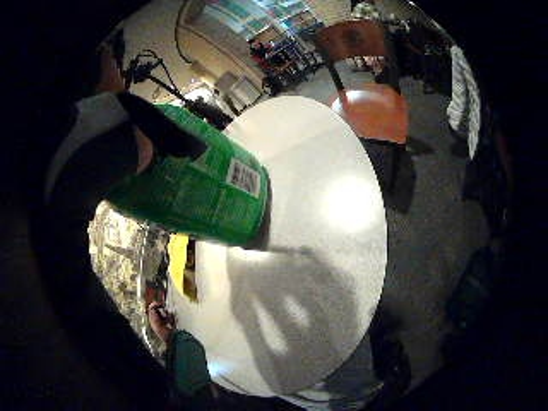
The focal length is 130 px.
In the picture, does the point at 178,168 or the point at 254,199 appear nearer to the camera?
the point at 178,168

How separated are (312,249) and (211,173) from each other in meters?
0.10

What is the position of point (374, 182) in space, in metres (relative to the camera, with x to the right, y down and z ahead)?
(0.073, -0.012, 0.083)

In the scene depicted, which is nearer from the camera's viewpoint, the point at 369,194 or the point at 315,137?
the point at 369,194

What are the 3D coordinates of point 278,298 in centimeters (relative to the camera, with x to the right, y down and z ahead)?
(0.0, 8.7, 9.3)

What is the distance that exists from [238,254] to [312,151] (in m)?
0.14

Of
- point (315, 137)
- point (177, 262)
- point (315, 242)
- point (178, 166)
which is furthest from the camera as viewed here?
point (177, 262)

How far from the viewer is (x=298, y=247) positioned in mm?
101

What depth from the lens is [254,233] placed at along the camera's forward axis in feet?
0.41

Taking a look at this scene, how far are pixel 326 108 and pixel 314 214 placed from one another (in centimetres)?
14.0

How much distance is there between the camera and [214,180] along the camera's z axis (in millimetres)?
90

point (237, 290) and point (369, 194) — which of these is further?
point (237, 290)

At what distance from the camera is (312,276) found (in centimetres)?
8.6

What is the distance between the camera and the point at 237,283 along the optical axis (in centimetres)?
12.5

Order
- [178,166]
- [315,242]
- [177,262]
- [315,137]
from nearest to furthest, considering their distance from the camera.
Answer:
[178,166] → [315,242] → [315,137] → [177,262]

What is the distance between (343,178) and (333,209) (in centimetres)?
2.7

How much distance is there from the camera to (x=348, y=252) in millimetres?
79

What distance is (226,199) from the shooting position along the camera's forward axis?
9.8cm

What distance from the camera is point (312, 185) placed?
0.12m

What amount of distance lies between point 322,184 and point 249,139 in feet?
0.62

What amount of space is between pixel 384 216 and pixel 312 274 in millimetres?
67

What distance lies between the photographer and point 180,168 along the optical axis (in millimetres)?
70

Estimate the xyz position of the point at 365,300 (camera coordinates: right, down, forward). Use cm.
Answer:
(5.7, 6.7, 5.8)
